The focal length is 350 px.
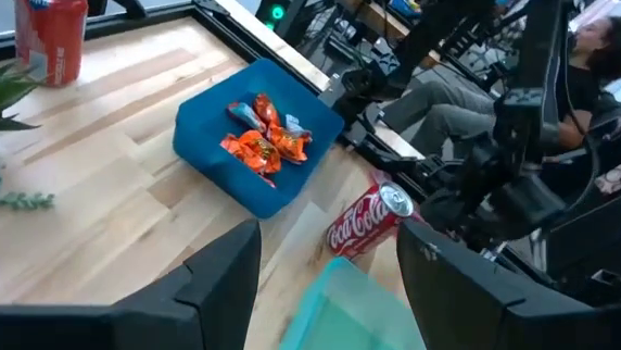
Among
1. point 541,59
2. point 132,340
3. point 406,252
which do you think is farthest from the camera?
point 541,59

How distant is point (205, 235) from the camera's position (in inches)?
16.48

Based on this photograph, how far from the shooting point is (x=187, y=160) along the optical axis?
0.468 m

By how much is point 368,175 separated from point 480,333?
63.0 centimetres

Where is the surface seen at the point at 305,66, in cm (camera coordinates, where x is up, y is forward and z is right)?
(25.2, 82.2, -1.2)

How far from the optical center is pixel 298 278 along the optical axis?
1.481 feet

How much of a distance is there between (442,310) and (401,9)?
1.820 m

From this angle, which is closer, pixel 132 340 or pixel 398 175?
pixel 132 340

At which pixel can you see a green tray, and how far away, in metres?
(347, 321), 0.452 metres

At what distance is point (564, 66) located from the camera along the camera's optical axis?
45.6cm

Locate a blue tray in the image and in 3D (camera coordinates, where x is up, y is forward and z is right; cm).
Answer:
[261, 147], at (4.1, 51.8, -7.3)

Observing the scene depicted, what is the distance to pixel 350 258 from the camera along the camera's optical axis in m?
0.505

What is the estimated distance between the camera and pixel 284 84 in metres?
0.628

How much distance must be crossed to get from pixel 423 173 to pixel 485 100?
1.353 meters

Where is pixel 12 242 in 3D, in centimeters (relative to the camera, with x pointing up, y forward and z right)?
(-6.2, 30.8, -27.1)

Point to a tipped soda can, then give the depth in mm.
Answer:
(369,220), 452 mm

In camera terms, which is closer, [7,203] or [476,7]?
[7,203]

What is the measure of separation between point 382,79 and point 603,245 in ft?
8.305

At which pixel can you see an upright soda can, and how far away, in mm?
(51,24), 367 mm

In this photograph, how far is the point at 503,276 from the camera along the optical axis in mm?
71

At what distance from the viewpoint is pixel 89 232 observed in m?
0.350
